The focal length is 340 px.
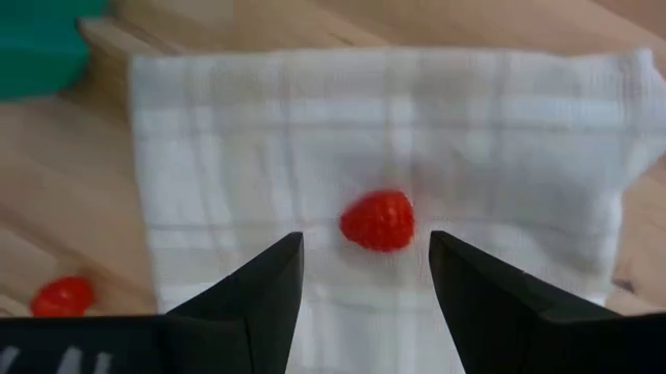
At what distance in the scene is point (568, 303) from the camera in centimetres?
6.1

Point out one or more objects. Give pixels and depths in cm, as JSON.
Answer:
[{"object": "bumpy skin", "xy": [379, 219], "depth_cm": 12.2}]

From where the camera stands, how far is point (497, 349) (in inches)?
2.70

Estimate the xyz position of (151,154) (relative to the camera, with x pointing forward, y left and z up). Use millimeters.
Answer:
(134, 75, 13)

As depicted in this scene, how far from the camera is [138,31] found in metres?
0.152

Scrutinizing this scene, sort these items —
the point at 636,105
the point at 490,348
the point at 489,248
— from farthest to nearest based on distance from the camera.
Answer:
the point at 489,248 → the point at 636,105 → the point at 490,348

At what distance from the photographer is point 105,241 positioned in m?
0.182

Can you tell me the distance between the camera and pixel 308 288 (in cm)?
14.5

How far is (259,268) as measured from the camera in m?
0.078

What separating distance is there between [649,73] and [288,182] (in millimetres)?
123

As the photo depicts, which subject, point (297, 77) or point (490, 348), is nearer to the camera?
point (490, 348)

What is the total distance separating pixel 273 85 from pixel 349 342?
11.2 centimetres

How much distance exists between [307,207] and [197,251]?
54 millimetres

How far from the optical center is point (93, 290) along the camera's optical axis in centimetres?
18.8

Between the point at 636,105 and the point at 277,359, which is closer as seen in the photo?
the point at 277,359

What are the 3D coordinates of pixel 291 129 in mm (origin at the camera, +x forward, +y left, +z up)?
(129, 18, 22)

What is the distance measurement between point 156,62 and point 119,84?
0.158 feet

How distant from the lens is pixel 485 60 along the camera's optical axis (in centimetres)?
11.3
